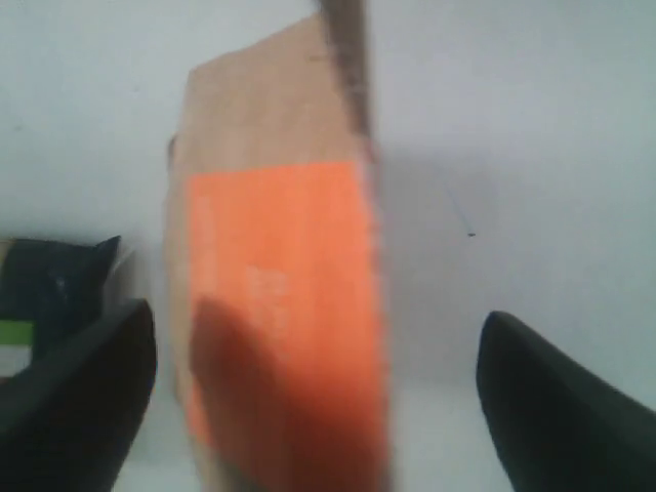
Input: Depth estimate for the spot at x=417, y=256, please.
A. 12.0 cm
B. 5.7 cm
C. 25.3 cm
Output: C. 25.3 cm
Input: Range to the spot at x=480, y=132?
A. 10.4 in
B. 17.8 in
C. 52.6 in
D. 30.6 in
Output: A. 10.4 in
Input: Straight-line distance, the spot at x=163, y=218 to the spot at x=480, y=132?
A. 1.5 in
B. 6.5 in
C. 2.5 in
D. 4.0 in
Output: B. 6.5 in
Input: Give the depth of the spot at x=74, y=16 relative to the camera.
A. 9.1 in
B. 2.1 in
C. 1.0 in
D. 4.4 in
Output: A. 9.1 in
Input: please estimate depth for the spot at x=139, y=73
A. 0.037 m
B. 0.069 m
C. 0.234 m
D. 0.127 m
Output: C. 0.234 m
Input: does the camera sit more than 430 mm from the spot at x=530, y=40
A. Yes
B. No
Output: B. No
